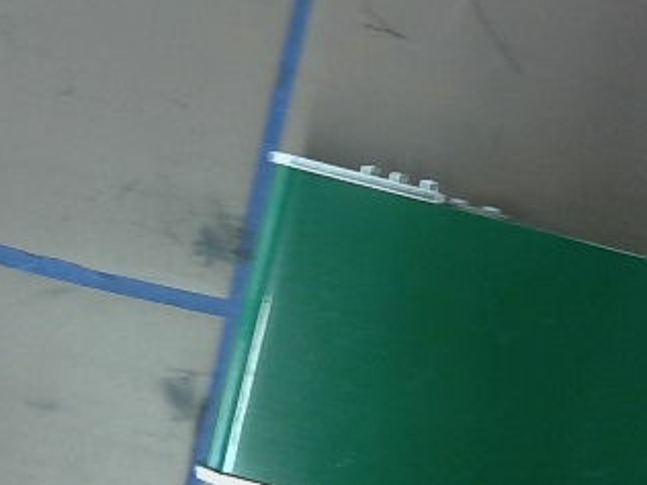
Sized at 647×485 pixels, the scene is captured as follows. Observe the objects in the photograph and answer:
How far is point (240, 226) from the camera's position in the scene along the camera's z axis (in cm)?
51.9

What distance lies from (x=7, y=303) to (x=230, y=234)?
0.129 meters

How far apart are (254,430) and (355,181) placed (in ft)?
0.421

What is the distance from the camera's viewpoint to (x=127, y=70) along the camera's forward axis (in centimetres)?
51.9

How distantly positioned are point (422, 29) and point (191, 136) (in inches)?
5.42

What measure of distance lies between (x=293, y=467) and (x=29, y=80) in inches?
9.98

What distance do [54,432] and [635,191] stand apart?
0.346 m

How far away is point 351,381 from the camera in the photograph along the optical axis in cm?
45.0

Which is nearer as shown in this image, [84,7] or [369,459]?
[369,459]

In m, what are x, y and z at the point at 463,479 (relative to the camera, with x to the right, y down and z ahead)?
(0.067, 0.114, 0.450)

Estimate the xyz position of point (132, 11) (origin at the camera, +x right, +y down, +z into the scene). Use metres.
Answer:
(-0.103, -0.125, 0.519)

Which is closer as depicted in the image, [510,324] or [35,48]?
[510,324]

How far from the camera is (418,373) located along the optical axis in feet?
1.477

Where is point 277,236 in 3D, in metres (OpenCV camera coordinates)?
(-0.022, -0.003, 0.449)

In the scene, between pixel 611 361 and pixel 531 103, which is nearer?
pixel 611 361

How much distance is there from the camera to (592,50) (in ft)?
1.689

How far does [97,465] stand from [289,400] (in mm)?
139

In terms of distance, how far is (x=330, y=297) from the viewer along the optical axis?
450 millimetres

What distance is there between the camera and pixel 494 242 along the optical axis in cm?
44.9

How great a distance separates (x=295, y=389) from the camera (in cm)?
45.0

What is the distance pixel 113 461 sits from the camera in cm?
52.2
